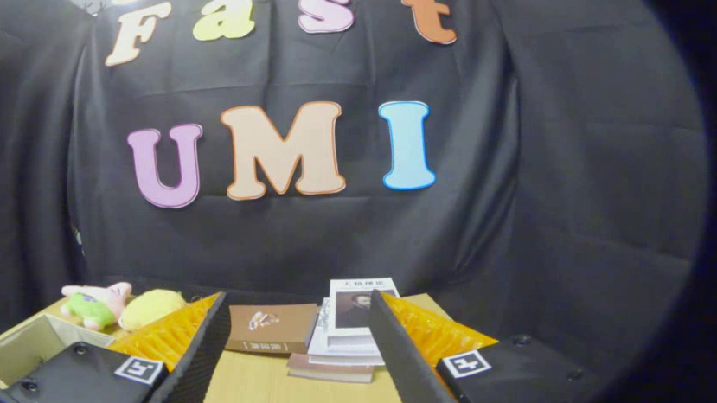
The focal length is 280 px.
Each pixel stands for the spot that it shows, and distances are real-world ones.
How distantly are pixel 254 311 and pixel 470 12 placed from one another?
4.319 ft

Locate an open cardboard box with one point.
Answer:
[32,347]

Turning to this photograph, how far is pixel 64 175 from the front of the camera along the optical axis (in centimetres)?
62.9

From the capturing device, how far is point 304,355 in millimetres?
474

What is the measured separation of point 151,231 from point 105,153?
39.1 cm

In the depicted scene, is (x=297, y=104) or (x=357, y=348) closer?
(x=357, y=348)

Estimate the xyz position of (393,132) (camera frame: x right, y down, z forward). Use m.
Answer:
(0.113, -0.240, 0.855)

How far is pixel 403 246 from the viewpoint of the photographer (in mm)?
900

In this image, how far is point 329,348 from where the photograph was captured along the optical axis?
464mm

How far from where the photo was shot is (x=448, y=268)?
92.8cm

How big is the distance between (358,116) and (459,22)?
1.947ft

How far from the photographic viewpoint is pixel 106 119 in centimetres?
70.7

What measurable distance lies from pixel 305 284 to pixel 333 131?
1.893ft

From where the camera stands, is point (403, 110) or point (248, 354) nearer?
point (248, 354)

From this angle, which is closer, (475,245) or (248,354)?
(248,354)

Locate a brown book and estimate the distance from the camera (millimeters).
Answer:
(272, 327), 538 millimeters

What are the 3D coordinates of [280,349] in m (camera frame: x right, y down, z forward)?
(-0.138, 0.344, 0.483)

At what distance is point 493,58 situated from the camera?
787 mm

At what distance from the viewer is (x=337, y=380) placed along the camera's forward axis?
0.436 m
